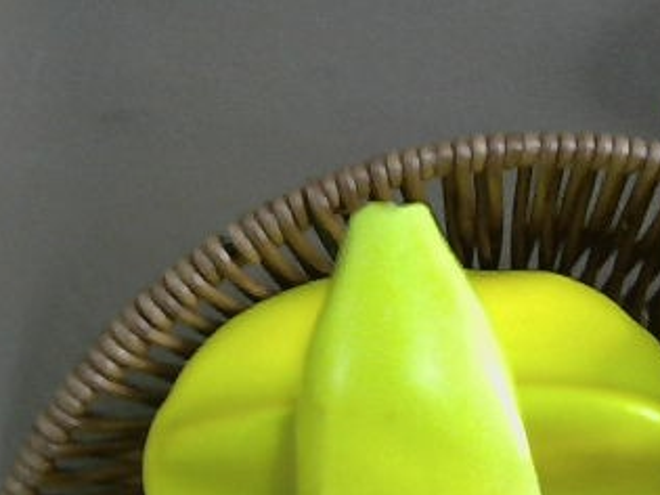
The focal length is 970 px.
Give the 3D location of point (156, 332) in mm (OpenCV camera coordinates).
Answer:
(-33, 16, 186)

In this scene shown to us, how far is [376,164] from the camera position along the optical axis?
0.590ft

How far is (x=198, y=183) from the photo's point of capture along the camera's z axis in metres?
0.226

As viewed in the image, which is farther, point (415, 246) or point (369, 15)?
point (369, 15)

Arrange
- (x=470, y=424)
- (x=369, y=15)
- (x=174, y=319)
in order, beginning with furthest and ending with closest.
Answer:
(x=369, y=15) → (x=174, y=319) → (x=470, y=424)

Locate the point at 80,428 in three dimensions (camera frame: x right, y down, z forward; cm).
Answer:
(-4.7, 3.4, 18.9)

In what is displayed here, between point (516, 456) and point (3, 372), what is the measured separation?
0.466ft

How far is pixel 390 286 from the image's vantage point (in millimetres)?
134

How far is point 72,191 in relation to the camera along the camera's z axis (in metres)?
0.226

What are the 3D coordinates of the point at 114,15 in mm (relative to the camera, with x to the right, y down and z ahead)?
(-50, -54, 222)

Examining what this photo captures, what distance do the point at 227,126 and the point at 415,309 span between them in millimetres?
105

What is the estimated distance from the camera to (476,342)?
0.133m

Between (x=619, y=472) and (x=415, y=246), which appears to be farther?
(x=619, y=472)

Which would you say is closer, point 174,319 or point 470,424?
point 470,424

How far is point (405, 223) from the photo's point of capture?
14.0 centimetres

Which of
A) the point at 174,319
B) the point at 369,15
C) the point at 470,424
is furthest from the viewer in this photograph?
the point at 369,15

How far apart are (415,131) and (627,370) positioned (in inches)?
3.04

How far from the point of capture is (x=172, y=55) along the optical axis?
22.3 cm

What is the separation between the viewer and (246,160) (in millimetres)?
225

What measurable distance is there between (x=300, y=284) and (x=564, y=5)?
0.092m

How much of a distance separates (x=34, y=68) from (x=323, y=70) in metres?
0.067

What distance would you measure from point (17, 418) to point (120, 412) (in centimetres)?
4.9

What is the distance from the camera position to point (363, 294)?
13.5 cm
